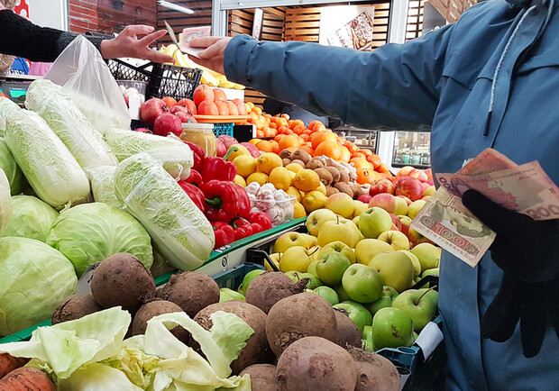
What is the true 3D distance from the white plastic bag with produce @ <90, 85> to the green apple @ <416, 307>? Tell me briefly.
Roughly 91 cm.
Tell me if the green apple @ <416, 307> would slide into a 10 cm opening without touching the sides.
yes
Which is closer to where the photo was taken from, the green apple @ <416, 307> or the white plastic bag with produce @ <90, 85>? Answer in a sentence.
The green apple is the nearer one.
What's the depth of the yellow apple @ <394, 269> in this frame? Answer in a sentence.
I'd say 113 cm.
